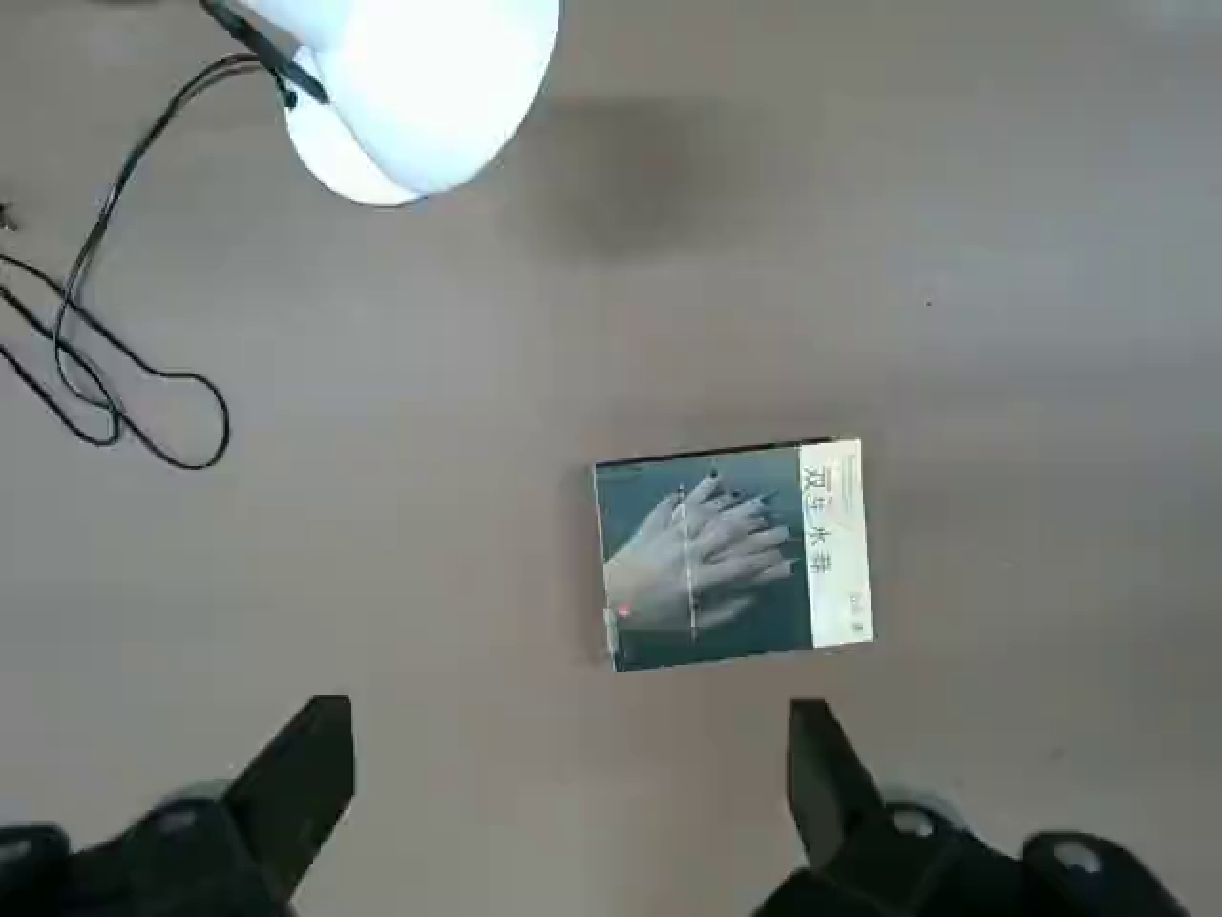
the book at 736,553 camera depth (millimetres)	578
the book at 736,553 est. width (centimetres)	20.8
